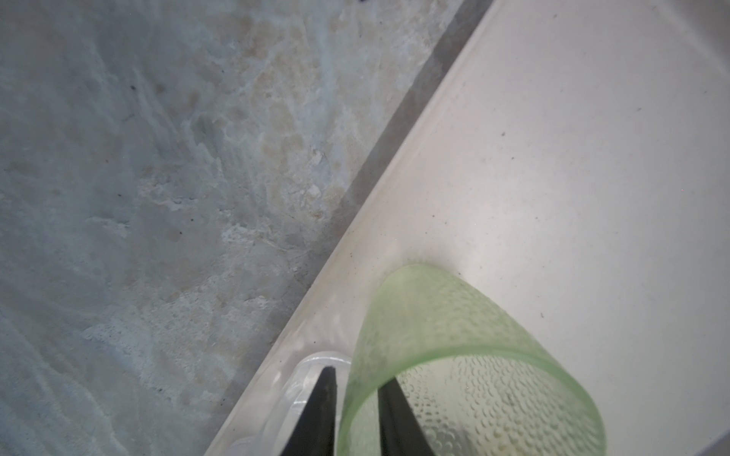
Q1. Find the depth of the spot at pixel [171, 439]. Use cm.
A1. Roughly 19.3 cm.

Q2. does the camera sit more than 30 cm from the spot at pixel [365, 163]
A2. No.

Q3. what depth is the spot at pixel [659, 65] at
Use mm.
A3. The spot at pixel [659, 65] sits about 109 mm away.

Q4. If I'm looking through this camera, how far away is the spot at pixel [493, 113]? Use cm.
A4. Roughly 11.8 cm.

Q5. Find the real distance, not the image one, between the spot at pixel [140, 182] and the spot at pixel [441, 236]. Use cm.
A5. 16.7 cm or so.

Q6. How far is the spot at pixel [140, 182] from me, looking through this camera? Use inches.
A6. Approximately 5.6 in.

